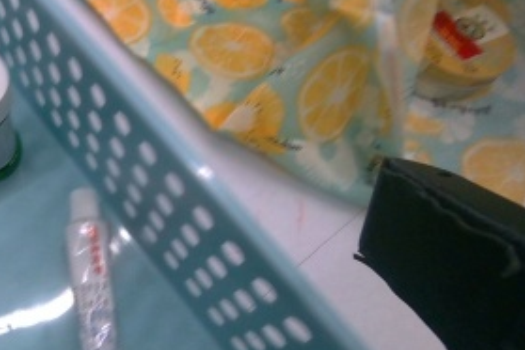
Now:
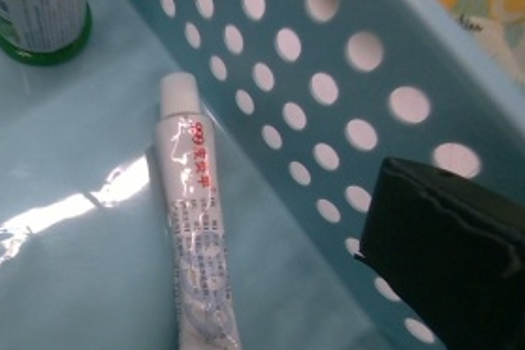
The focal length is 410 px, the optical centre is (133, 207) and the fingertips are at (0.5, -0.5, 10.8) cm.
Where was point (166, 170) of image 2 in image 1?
[71, 262]
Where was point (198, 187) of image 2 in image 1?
[93, 274]
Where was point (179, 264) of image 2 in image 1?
[79, 335]
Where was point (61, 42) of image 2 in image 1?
out of view
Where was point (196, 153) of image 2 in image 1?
[92, 249]
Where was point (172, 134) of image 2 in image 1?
[75, 235]
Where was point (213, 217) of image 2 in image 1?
[105, 296]
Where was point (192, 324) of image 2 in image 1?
out of view
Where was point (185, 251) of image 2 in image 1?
[83, 324]
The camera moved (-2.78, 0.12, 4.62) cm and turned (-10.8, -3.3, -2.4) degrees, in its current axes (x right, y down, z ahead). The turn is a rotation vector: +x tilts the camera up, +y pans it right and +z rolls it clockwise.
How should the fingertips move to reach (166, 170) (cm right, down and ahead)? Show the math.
In image 1: (71, 262)
Lens distortion: small
Corrected for the turn = (71, 262) rotated by (10.8, 3.3, 2.4) degrees = (95, 182)
Shift in x = 95 - 166 = -71 px
Pixels from centre = 95 - 133 = -38 px
Depth = (focal length · move right - pixels from centre · move ahead) / shift = (410 · (-2.78) - (-38) · 4.62) / (-71) = (-1139.8 - (-175.56)) / (-71) = -964.24 / (-71) = 13.6 cm
Right of the camera = (x - centre x) · depth / focal length = (166 - 133) · 13.6 / 410 = 1.1 cm
Down from the camera = (y - centre y) · depth / focal length = (170 - 207) · 13.6 / 410 = -1.2 cm
From the fingertips = (right, down, depth) - fingertips = (1.1, -1.2, 13.6) - (0.5, -0.5, 10.8) = (0.6, -0.7, 2.8) cm
If I closed now, would that point be between the fingertips? no
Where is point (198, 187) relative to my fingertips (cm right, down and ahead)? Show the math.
In image 1: (93, 274)
Lens distortion: small
Corrected for the turn = (93, 274) rotated by (10.8, 3.3, 2.4) degrees = (116, 195)
Shift in x = 116 - 198 = -82 px
Pixels from centre = 116 - 133 = -17 px
Depth = (focal length · move right - pixels from centre · move ahead) / shift = (410 · (-2.78) - (-17) · 4.62) / (-82) = (-1139.8 - (-78.54)) / (-82) = -1061.26 / (-82) = 12.9 cm
Right of the camera = (x - centre x) · depth / focal length = (198 - 133) · 12.9 / 410 = 2.0 cm
Down from the camera = (y - centre y) · depth / focal length = (187 - 207) · 12.9 / 410 = -0.6 cm
From the fingertips = (right, down, depth) - fingertips = (2.0, -0.6, 12.9) - (0.5, -0.5, 10.8) = (1.5, -0.1, 2.1) cm
If I closed now, would that point be between the fingertips? no
